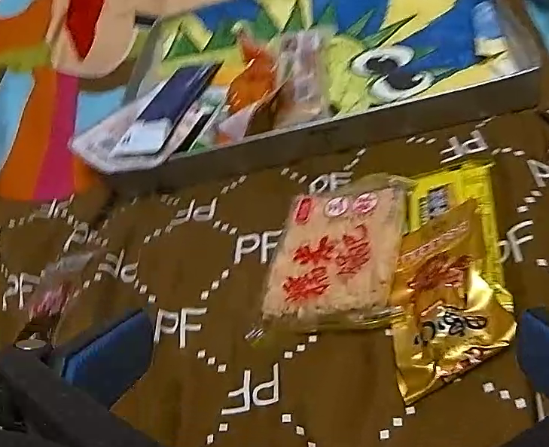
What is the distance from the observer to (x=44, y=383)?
80mm

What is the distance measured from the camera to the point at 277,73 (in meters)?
0.428

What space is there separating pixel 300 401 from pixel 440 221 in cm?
12.4

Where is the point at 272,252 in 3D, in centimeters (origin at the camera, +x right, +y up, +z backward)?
(-0.2, -1.8, -35.1)

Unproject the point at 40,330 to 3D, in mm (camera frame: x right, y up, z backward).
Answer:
(-144, -67, -321)

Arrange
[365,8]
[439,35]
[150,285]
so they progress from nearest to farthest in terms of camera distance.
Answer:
1. [150,285]
2. [439,35]
3. [365,8]

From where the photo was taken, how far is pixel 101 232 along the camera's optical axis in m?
0.405

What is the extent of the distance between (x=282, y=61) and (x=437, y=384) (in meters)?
0.320

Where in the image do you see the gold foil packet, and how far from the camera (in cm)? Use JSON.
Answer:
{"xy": [449, 313], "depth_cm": 25.8}

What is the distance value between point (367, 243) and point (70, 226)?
0.242 m

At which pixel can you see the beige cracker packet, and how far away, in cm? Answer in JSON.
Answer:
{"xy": [336, 260], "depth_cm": 30.4}

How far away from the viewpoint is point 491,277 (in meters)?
0.262

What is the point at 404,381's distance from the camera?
0.834ft

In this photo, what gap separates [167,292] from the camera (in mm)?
345

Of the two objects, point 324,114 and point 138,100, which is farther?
point 138,100

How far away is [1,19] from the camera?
0.677 meters

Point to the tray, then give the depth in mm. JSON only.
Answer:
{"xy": [328, 139], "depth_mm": 409}

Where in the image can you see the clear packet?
(57, 298)

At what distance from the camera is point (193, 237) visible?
1.249ft

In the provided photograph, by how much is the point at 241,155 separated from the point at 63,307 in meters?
0.174

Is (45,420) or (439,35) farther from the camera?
(439,35)
